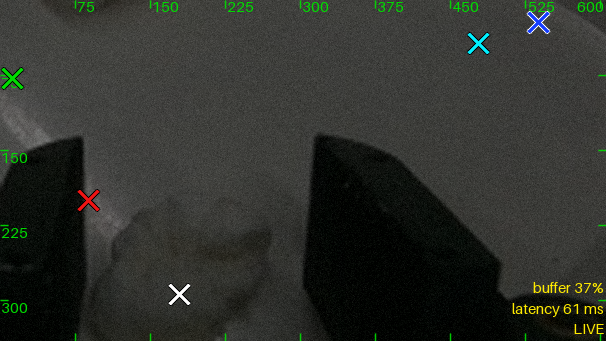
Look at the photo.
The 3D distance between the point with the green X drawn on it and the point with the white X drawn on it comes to 0.053 metres.
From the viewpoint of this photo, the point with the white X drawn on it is 0.100 metres away.
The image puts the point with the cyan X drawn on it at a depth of 0.138 metres.
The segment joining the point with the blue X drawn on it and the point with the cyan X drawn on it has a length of 0.012 metres.
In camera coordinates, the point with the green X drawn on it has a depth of 0.125 metres.
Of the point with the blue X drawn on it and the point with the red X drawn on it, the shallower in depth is the point with the red X drawn on it.
